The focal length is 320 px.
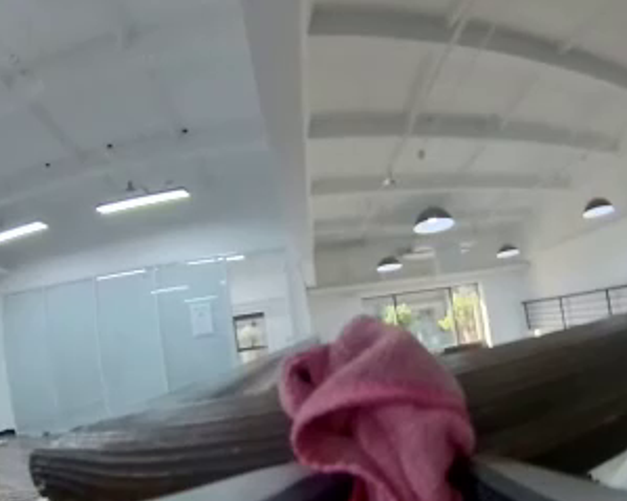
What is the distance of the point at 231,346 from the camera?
4.470m

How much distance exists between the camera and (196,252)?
4.857m

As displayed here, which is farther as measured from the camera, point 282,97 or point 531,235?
point 531,235

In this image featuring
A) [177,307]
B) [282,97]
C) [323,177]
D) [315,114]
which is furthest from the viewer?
[323,177]

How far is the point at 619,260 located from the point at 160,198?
24.564ft

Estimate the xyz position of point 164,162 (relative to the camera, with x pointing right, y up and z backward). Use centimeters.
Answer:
(-208.2, 123.1, -436.9)

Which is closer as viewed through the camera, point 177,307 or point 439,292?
point 177,307

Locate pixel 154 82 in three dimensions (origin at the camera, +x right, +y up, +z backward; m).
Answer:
(-1.701, 1.738, -3.114)

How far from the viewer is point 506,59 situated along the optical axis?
2.878 metres

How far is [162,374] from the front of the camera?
14.227 ft

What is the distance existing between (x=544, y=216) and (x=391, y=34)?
5.588 metres

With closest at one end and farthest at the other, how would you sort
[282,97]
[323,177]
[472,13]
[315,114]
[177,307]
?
[282,97] < [472,13] < [315,114] < [177,307] < [323,177]

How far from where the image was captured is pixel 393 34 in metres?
2.627

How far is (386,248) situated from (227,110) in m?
4.173

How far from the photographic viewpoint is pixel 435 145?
14.874 feet

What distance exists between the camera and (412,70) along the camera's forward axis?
3.235 meters

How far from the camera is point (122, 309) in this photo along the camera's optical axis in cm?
458.8

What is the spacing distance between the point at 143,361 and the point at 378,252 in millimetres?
4734

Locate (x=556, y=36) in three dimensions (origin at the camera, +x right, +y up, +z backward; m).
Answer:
(2.420, 2.475, -2.445)

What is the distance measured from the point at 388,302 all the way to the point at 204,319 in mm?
3583

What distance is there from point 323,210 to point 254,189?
4.921 ft

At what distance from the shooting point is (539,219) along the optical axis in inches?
232.68

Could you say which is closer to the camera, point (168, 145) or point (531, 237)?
point (168, 145)
